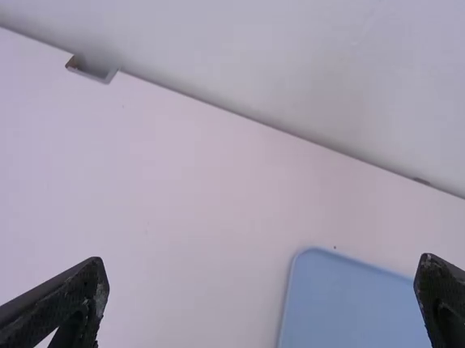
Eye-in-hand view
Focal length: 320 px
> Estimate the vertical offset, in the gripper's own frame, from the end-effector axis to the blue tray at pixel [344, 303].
27.1 centimeters down
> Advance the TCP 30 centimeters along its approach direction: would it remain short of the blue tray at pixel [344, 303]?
no
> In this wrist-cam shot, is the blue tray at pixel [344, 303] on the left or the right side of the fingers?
right
